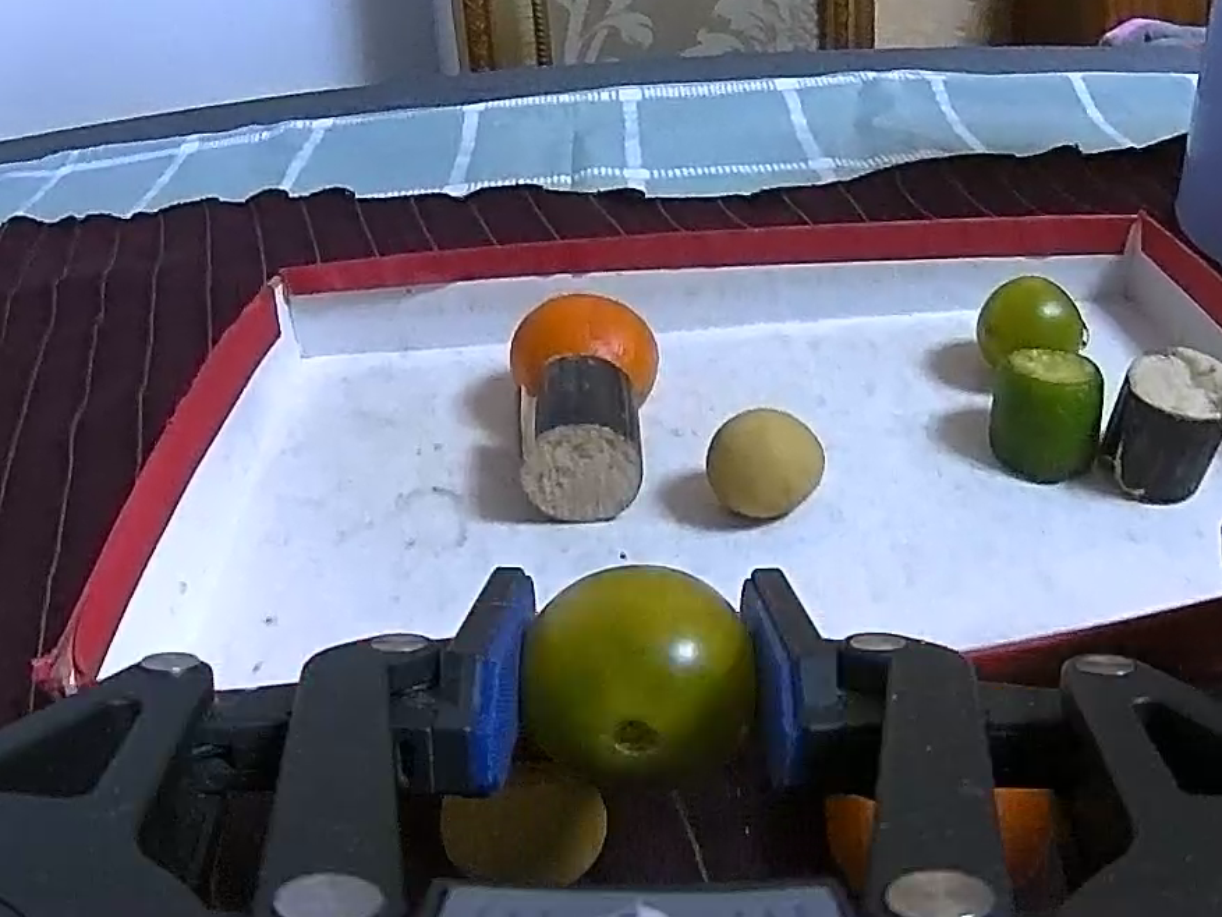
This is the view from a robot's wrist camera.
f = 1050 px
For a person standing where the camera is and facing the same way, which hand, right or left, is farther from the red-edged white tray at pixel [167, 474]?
right
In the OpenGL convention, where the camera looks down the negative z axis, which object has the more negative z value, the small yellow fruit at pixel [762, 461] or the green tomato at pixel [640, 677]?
the small yellow fruit
